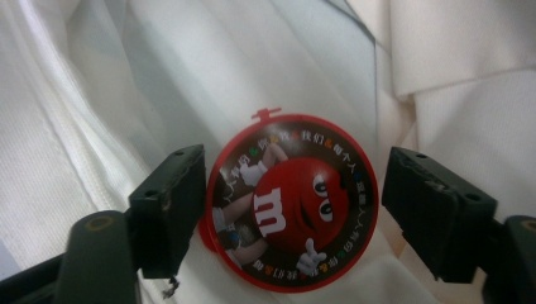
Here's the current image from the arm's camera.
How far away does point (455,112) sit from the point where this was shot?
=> Approximately 13.8 centimetres.
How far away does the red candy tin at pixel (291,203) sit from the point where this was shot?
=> Approximately 9.6 centimetres.
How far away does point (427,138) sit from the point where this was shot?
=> Approximately 14.8 centimetres.
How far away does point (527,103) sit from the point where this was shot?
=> Approximately 11.6 centimetres.
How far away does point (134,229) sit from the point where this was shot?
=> Approximately 6.4 centimetres.
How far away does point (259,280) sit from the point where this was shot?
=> Approximately 9.7 centimetres.
